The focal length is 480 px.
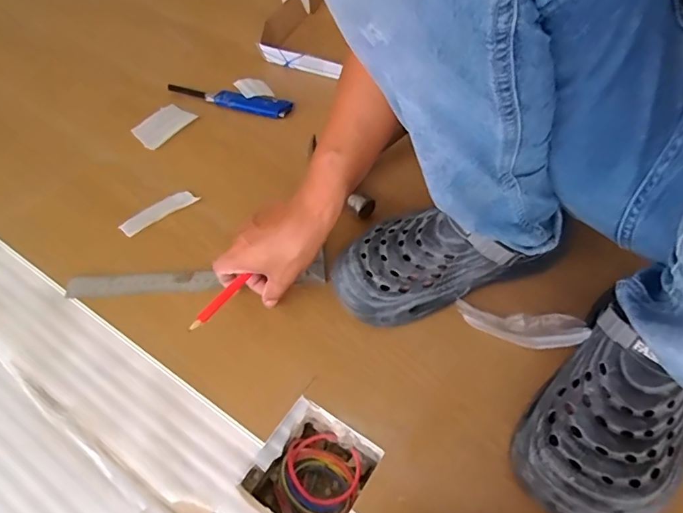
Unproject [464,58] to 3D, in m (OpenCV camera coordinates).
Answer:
(0.064, -0.103, 0.246)

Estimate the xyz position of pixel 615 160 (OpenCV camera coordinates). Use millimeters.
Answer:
(207, -73, 364)

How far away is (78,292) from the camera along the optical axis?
540 millimetres

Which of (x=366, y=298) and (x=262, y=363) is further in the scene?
(x=262, y=363)

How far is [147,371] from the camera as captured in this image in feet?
1.60

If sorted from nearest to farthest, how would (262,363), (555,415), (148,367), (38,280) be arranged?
(555,415), (148,367), (38,280), (262,363)

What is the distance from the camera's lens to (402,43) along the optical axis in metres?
0.25

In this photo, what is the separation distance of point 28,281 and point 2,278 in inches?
1.12

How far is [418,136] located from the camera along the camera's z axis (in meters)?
0.34

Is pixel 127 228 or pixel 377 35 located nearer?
pixel 377 35

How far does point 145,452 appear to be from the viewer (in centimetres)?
44.6

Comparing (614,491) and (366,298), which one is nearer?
(614,491)

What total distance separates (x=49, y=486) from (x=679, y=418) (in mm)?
552

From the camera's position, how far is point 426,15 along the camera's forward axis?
0.23m

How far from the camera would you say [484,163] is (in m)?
0.37

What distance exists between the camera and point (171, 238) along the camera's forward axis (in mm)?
854

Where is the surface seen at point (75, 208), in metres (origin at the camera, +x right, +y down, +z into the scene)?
(-0.406, -0.074, 0.715)

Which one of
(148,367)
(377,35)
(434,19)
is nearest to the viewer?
(434,19)

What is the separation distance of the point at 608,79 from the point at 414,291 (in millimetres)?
276

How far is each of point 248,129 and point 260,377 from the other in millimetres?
469

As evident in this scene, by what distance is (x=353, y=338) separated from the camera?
22.04 inches

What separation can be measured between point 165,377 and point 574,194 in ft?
1.41

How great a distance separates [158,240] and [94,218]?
0.383 ft
